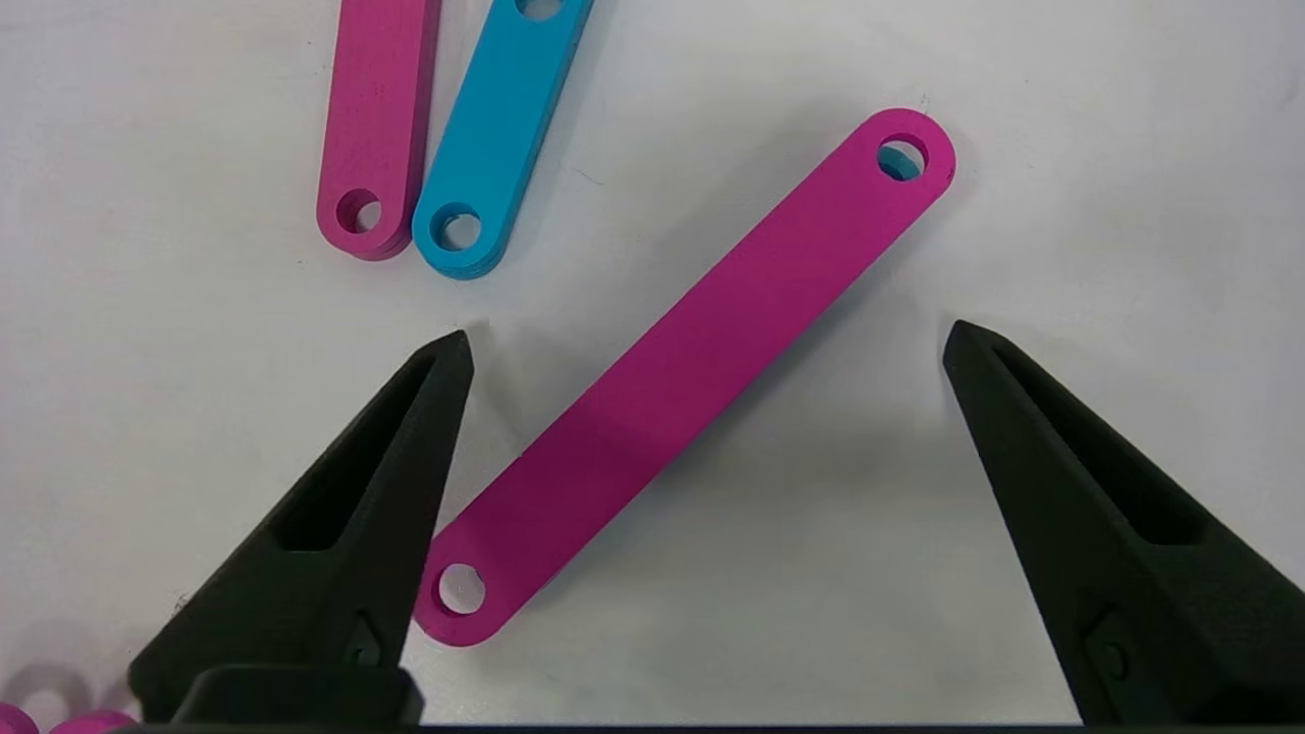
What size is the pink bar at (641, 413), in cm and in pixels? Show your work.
True size ≈ 13.0 cm
Opposite edges: (422, 627), (937, 125)
Size in the image = sqrt((937 - 422)^2 + (627 - 125)^2) = 719 px
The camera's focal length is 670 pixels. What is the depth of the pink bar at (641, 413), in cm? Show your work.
Distance from the camera = focal length * true size / size in the image = 670 * 13.0 / 719 = 12.1 cm
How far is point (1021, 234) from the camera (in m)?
0.133
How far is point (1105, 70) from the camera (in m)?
0.136
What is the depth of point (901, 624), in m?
0.125
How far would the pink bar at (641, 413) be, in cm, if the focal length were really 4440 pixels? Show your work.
Distance from the camera = focal length * true size / size in the image = 4440 * 13.0 / 719 = 80.3 cm
